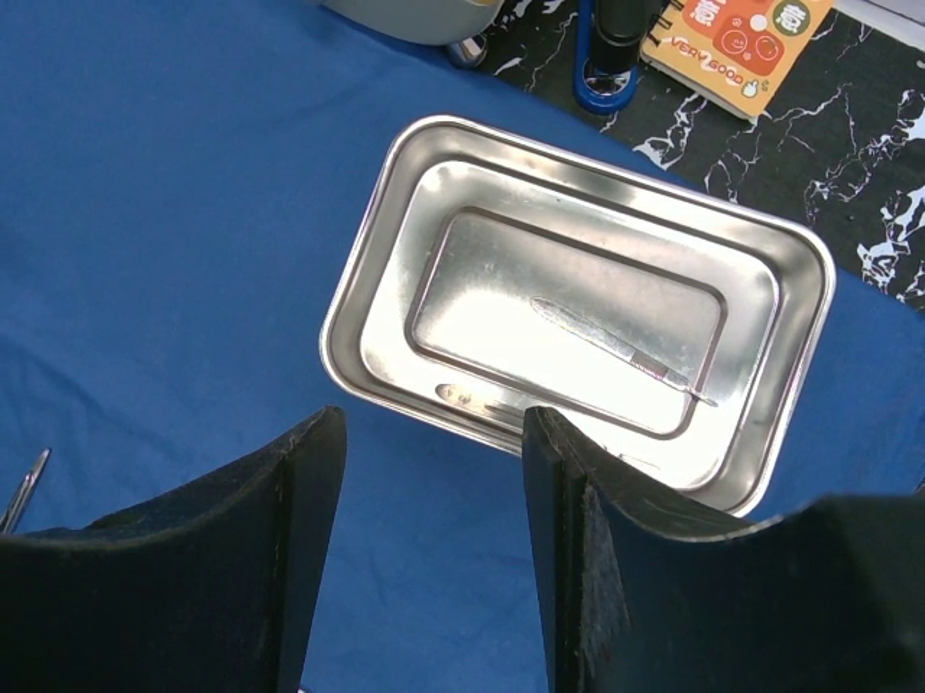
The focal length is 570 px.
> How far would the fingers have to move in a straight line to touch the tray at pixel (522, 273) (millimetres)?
About 204 mm.
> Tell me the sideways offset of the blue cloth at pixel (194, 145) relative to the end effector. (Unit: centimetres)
16.0 cm left.
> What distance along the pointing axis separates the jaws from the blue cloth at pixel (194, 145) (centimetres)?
About 25.4 cm.
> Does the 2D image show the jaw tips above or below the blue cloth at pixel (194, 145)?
Below.
